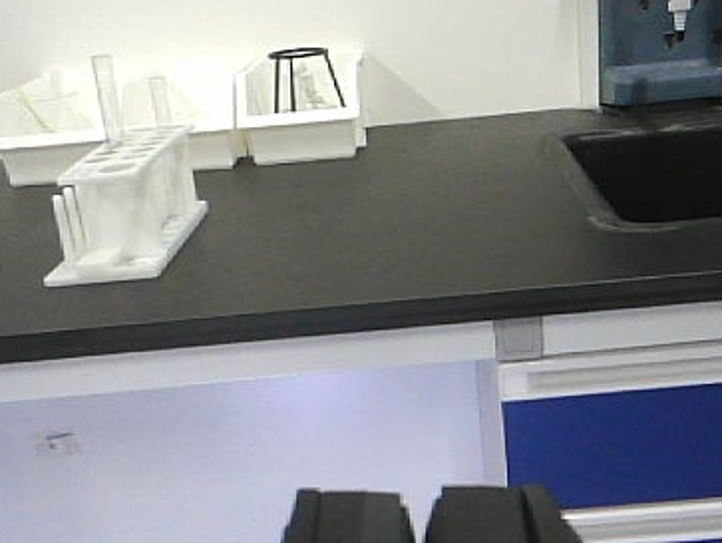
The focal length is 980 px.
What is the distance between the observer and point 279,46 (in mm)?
1466

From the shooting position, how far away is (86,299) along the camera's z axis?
85.1cm

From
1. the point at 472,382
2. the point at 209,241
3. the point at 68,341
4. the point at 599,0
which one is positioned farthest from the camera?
the point at 599,0

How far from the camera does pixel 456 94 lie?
1.48 meters

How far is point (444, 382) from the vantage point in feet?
3.97

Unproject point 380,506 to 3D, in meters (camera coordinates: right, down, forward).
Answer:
(0.002, 0.026, 0.110)

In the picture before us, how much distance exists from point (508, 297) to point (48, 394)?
0.38m

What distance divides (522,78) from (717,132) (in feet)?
1.07

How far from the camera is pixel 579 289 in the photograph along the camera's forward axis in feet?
2.48

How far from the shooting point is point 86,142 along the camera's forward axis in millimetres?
1277

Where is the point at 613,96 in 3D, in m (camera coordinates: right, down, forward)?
(0.353, -0.245, 1.366)

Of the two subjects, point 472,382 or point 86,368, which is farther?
point 472,382

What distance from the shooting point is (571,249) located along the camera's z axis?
834 mm

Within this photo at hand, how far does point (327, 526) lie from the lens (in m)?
0.11

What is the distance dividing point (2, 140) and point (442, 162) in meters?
0.56

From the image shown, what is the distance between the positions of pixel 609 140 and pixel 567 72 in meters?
0.24

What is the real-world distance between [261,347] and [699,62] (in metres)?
0.91

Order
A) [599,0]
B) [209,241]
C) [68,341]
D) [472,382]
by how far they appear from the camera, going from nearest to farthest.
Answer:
1. [68,341]
2. [209,241]
3. [472,382]
4. [599,0]

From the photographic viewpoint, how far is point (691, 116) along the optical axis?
1291 millimetres

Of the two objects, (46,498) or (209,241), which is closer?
(209,241)

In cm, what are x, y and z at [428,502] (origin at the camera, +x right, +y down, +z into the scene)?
(8.9, 30.2, 127.8)

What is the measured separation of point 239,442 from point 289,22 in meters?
0.62

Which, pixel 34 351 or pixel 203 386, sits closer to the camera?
pixel 34 351
